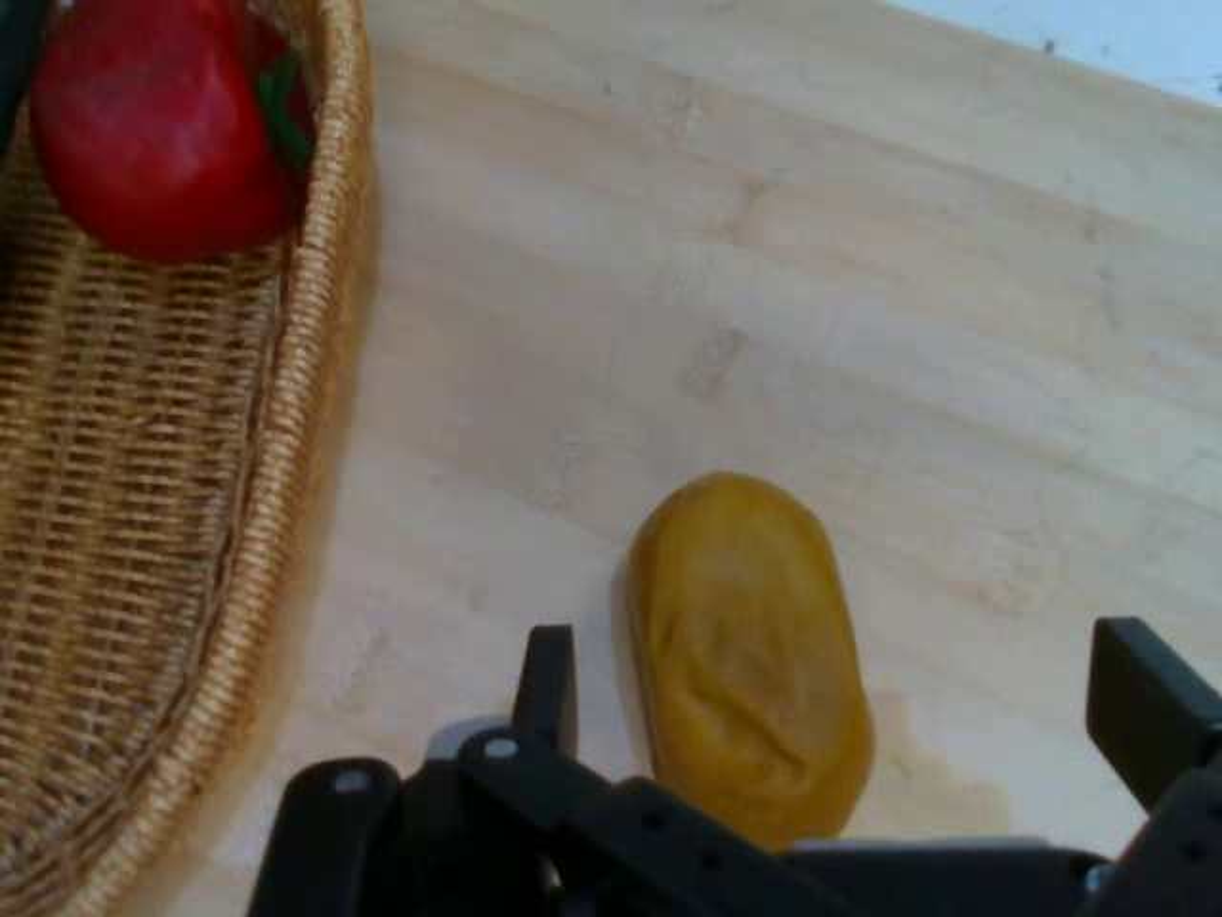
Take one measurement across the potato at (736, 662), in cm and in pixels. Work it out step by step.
True size: about 4.8 cm
Opposite edges: (640, 680), (855, 642)
Size in pixels = sqrt((855 - 640)^2 + (680 - 642)^2) = 218 px
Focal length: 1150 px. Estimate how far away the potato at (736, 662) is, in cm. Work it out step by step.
Distance from the camera = focal length * true size / size in pixels = 1150 * 4.8 / 218 = 25.3 cm
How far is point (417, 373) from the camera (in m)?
0.342
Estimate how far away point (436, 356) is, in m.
0.343
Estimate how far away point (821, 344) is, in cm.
32.9
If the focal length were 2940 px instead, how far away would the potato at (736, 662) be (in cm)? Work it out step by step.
Distance from the camera = focal length * true size / size in pixels = 2940 * 4.8 / 218 = 64.7 cm
